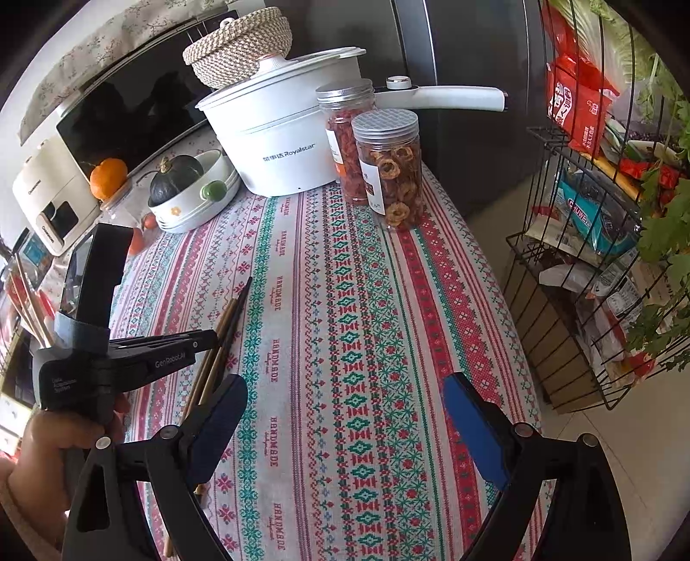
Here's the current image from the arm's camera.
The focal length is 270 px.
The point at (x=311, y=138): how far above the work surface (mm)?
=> 85mm
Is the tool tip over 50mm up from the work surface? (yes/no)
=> yes
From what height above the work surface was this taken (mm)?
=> 193mm
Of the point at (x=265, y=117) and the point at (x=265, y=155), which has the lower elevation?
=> the point at (x=265, y=155)
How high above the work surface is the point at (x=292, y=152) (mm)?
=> 75mm
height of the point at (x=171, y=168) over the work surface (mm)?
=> 107mm
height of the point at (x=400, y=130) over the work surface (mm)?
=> 111mm
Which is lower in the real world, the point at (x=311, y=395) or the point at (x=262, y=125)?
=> the point at (x=311, y=395)
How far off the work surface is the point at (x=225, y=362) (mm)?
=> 0mm
